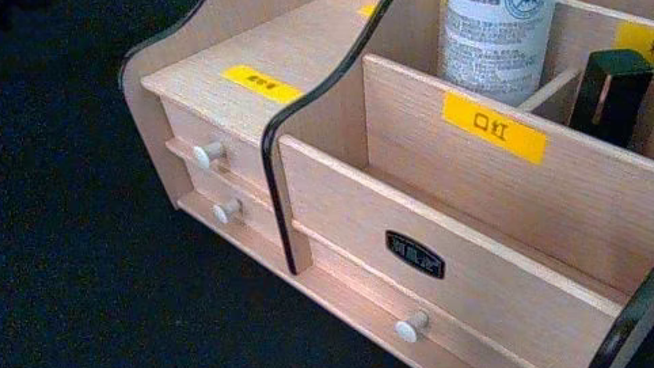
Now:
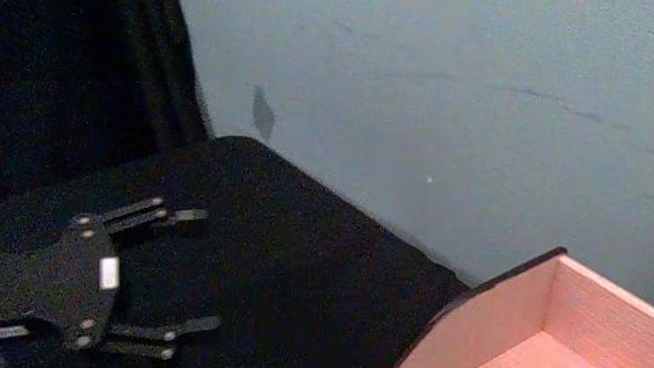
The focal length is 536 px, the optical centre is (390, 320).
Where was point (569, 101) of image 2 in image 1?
out of view
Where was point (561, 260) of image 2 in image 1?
out of view
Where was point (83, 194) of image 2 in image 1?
out of view
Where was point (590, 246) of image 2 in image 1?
out of view
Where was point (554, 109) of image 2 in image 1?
out of view
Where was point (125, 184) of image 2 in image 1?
out of view
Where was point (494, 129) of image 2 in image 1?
out of view
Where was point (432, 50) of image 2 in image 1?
out of view
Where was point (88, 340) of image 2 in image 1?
out of view
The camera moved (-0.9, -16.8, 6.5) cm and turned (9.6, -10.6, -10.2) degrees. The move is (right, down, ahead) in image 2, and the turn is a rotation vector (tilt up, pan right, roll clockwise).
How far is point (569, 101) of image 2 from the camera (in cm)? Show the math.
Match in image 1: out of view, so can't triangulate
Depth: about 33.5 cm
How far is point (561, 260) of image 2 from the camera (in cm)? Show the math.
Match in image 1: out of view, so can't triangulate
Depth: about 28.8 cm
